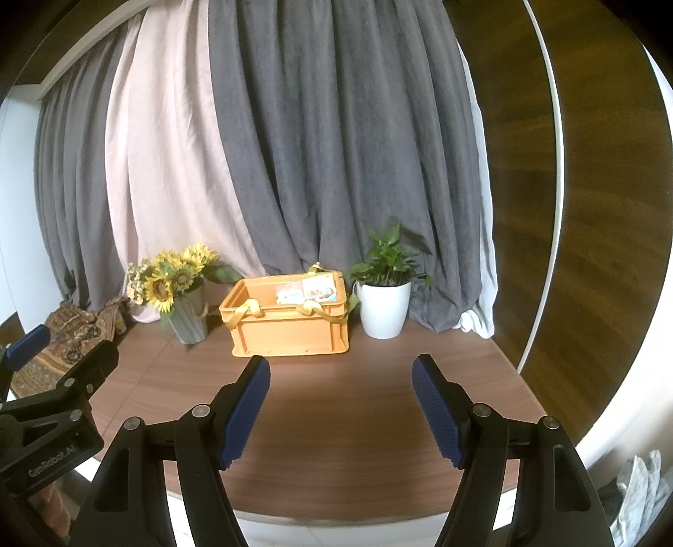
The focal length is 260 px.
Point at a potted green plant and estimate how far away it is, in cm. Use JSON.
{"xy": [382, 287], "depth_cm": 57.5}
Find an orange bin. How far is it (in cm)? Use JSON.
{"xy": [265, 327], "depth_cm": 57.1}
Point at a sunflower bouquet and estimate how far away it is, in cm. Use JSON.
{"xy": [167, 276], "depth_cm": 50.0}
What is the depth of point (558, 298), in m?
0.352
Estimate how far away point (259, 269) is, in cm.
79.5
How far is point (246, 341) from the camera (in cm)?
58.7
